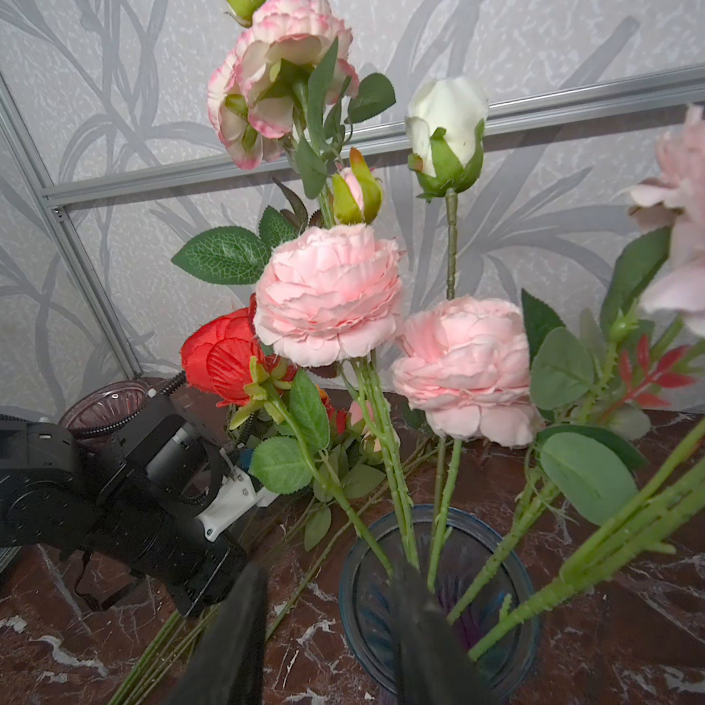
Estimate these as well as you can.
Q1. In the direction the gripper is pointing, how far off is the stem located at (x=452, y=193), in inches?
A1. 7.8 in

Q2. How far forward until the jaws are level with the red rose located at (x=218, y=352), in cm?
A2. 16.1 cm

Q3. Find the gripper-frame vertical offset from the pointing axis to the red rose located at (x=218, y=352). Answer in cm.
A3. down: 2.5 cm

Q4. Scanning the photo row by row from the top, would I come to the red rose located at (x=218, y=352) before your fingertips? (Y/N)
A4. Y

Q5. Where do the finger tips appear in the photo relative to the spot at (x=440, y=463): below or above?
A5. below

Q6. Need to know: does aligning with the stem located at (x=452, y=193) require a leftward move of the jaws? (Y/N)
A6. N

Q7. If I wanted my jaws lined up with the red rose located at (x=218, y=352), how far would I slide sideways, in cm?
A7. left: 6.3 cm

